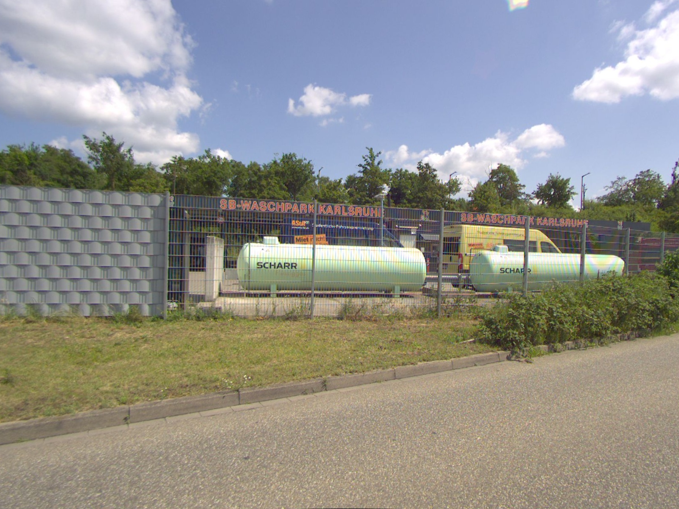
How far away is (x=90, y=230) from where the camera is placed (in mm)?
7002

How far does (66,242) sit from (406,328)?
5736 millimetres

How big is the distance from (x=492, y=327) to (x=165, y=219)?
19.0 ft

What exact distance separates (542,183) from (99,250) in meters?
81.2

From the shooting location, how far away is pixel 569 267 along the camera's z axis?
12899mm

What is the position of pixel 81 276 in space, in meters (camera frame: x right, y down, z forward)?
(-4.23, 0.36, 6.99)

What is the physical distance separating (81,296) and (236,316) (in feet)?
8.19

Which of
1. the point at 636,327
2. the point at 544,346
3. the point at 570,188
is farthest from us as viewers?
the point at 570,188

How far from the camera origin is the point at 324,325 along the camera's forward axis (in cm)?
701

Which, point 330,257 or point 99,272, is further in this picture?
point 330,257

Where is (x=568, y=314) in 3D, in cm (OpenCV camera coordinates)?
(417, 104, 746)

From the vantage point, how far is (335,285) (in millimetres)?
11662

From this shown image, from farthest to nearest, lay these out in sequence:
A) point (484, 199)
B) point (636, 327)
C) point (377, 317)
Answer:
point (484, 199), point (636, 327), point (377, 317)

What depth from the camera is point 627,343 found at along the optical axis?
7.36 metres

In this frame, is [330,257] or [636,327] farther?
[330,257]

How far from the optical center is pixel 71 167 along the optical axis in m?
75.3

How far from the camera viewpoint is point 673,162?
76211 mm

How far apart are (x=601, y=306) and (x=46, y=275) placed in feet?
32.4

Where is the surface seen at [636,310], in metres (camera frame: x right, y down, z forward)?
(6.34, 1.15, 8.72)

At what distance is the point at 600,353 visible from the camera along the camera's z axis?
21.5 ft

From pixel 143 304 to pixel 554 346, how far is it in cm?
701

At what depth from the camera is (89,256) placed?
703cm

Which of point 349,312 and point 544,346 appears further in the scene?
point 349,312
